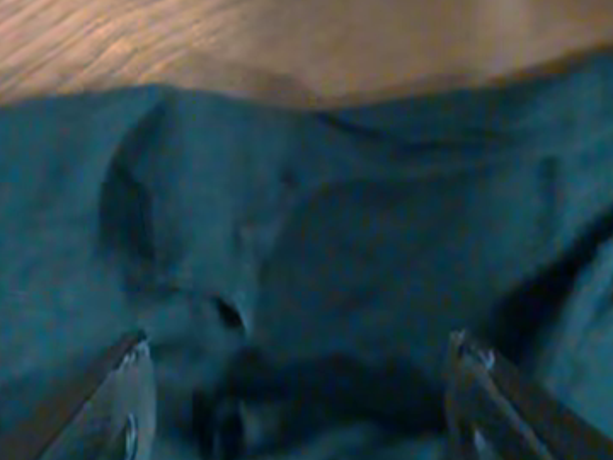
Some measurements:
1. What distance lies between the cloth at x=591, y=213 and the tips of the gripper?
The cloth at x=591, y=213 is 198 mm away.
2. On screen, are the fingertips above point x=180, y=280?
No.
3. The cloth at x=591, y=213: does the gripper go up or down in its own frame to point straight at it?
It's down in the gripper's frame.
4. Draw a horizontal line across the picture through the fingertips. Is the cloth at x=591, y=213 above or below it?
In the picture, the cloth at x=591, y=213 is above the fingertips.
